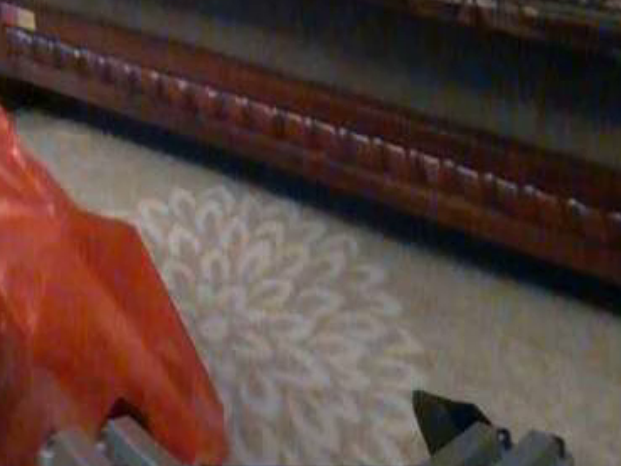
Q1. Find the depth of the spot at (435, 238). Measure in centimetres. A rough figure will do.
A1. Close to 75 cm.

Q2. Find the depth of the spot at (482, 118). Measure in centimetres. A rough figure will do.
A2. Close to 58 cm.

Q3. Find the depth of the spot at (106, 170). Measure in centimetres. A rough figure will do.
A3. Close to 77 cm.

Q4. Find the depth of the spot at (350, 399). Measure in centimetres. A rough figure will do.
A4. Close to 55 cm.

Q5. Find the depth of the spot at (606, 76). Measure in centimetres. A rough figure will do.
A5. Close to 54 cm.

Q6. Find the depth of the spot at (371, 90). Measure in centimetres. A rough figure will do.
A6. Close to 61 cm.

